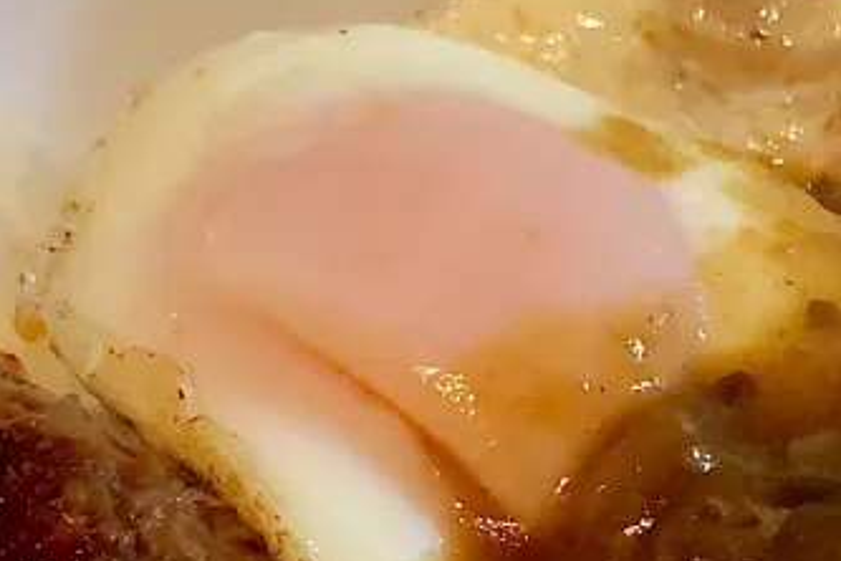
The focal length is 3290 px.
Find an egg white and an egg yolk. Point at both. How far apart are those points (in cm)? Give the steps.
Egg white: at (339, 458), depth: about 29.5 cm
Egg yolk: at (435, 276), depth: about 30.2 cm
Difference in the image plane: about 1.9 cm
Depth difference = 30.2 - 29.5 = 0.7 cm
Total distance = sqrt(difference in the image plane^2 + depth difference^2) = sqrt(1.9^2 + 0.7^2) = 2.0 cm
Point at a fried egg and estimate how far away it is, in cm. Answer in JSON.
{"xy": [423, 299], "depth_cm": 30.1}
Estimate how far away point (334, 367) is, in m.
0.300
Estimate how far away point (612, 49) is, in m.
0.338
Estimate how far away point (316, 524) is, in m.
0.291
